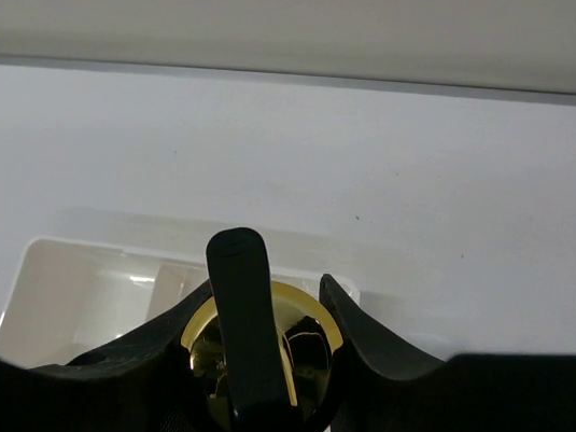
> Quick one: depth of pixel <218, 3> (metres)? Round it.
About 0.44 m.
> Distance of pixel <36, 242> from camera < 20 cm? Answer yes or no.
No.
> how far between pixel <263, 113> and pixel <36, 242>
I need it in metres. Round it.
About 0.27 m.
